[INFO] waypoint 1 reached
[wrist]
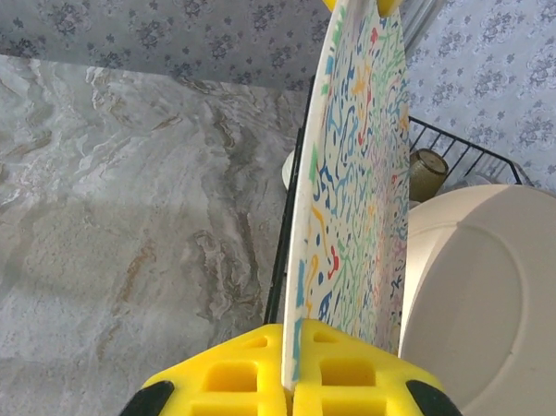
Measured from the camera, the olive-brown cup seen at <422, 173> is 47 cm away.
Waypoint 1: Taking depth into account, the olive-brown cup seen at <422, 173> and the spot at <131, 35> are 48 cm apart.
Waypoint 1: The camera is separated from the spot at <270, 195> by 48 cm.
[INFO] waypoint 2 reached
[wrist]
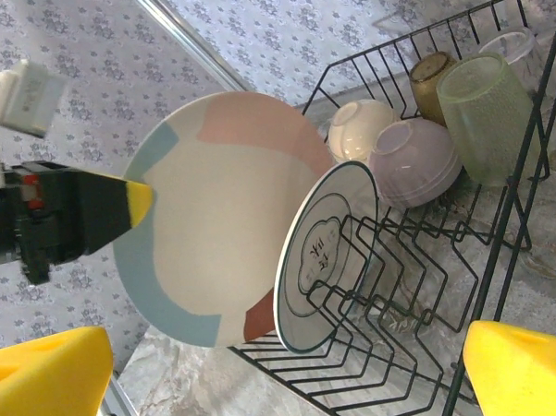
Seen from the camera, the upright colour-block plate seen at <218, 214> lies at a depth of 34 cm.
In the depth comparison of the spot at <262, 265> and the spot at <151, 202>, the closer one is the spot at <151, 202>.
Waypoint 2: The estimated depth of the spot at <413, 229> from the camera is 42 cm.
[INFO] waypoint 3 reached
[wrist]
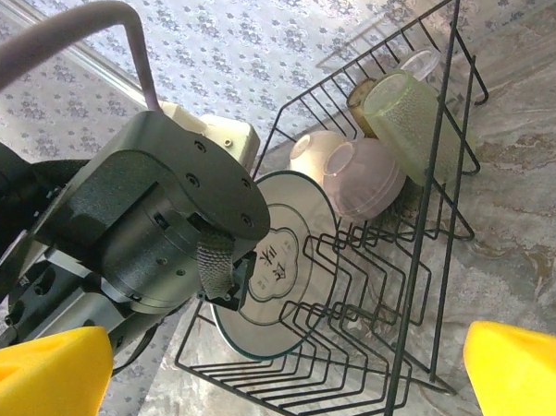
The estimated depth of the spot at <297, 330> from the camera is 39 cm.
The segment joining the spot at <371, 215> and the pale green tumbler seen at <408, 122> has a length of 13 cm.
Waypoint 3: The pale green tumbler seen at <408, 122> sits 34 cm from the camera.
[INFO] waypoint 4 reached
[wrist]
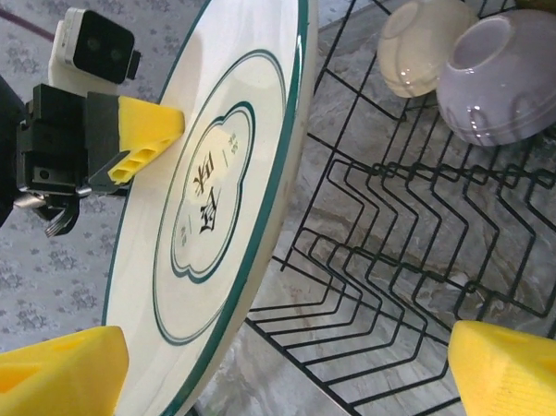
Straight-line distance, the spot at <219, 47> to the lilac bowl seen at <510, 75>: 22 cm.
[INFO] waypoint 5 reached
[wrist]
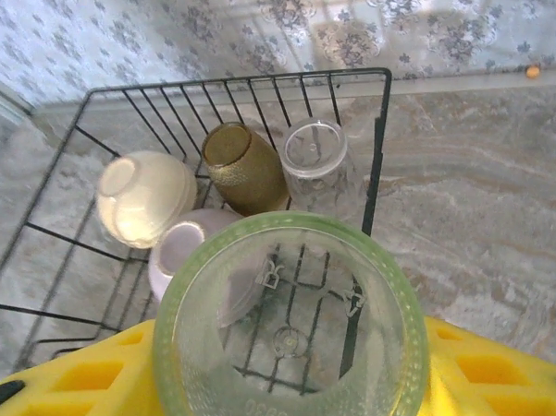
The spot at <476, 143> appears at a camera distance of 35 cm.
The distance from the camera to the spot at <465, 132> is 36 cm.
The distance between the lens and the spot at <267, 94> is 49 cm.
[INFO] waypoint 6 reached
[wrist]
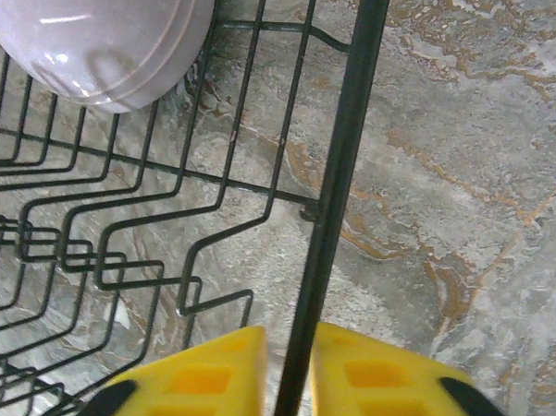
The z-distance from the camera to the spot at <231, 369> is 7 cm.
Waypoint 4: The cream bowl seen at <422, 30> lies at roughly 36 cm from the camera.
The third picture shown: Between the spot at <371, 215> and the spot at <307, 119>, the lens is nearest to the spot at <371, 215>.
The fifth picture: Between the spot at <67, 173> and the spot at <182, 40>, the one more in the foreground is the spot at <182, 40>.
